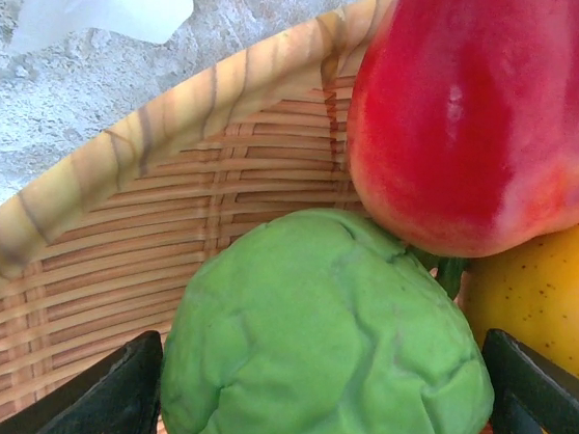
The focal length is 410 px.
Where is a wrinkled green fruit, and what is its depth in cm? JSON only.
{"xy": [321, 338], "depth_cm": 6.9}
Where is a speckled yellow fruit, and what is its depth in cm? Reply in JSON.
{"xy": [575, 307], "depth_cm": 8.5}
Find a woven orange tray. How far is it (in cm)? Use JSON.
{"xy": [134, 152], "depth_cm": 7.8}
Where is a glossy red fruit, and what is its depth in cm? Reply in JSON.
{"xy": [497, 100], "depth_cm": 6.7}
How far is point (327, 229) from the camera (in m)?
0.083
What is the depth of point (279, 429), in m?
0.064
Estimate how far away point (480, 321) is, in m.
0.102
